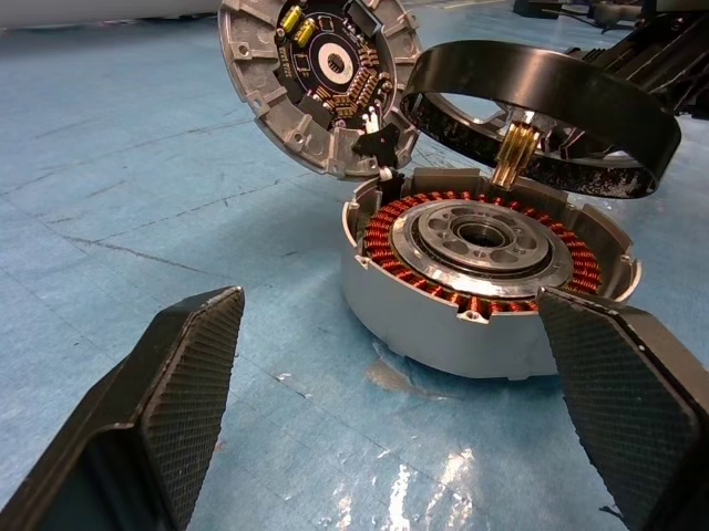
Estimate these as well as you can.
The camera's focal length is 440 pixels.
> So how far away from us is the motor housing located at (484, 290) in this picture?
approximately 119 millimetres
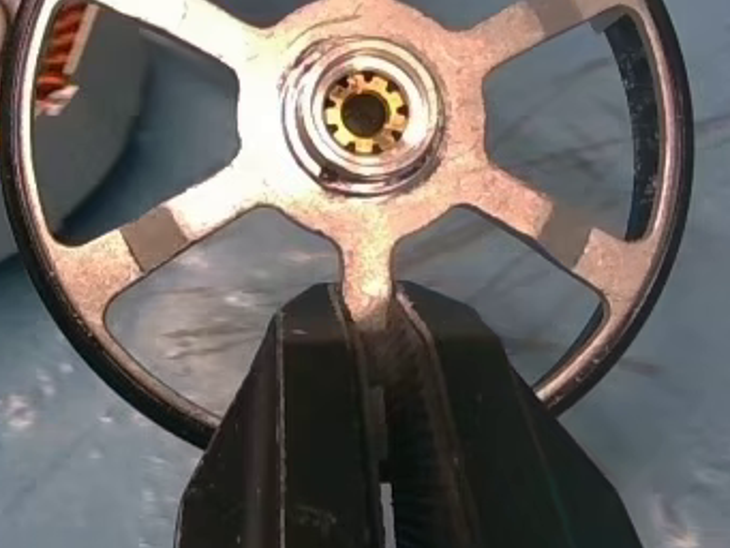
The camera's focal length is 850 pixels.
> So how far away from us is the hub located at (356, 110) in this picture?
approximately 99 millimetres
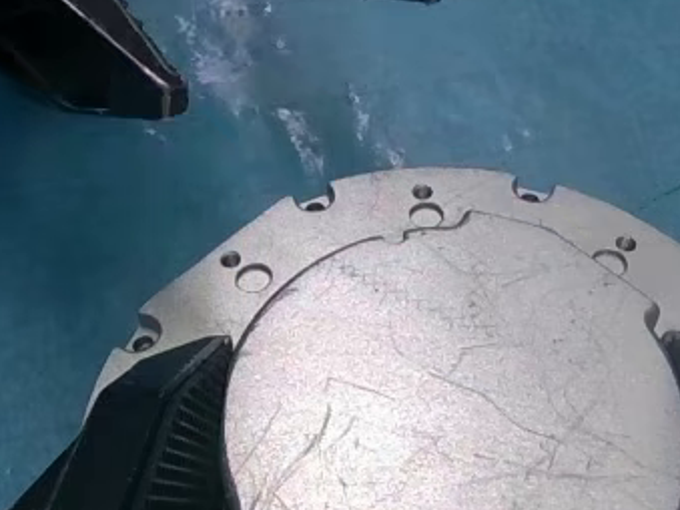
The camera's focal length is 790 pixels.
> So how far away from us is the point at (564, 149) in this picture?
approximately 204 millimetres
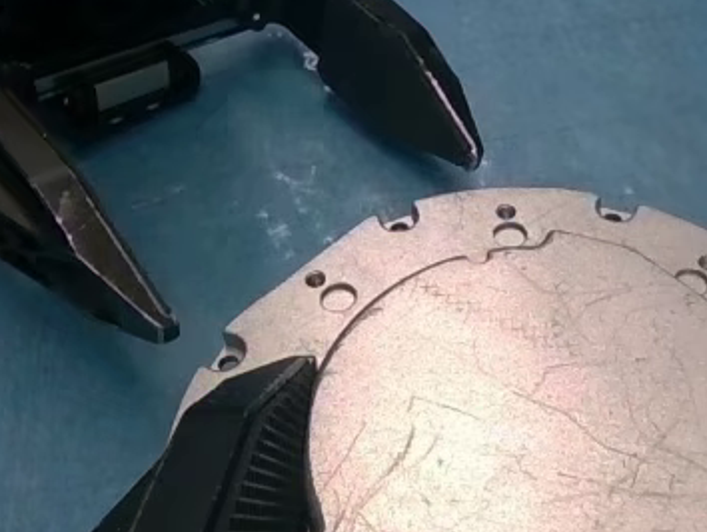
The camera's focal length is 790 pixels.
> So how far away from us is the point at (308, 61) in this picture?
approximately 219 millimetres
